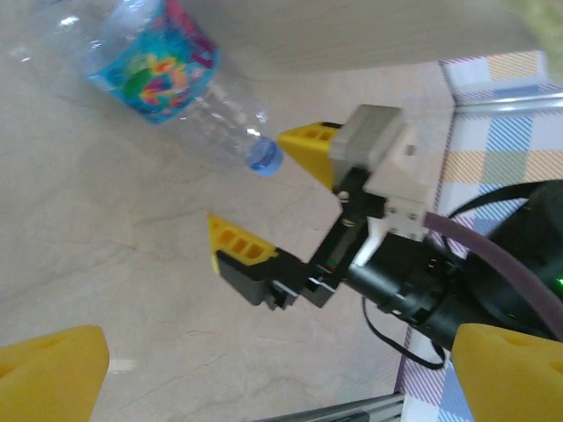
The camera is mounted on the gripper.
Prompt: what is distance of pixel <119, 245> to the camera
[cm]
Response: Maybe 25.3 centimeters.

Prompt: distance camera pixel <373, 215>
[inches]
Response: I'd estimate 6.7 inches.

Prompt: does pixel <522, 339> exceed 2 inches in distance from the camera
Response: Yes.

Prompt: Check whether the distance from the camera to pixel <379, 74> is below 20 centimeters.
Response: No.

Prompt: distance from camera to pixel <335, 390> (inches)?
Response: Looks like 20.9 inches.

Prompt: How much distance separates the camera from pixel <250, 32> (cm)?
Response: Around 24.7 centimeters.

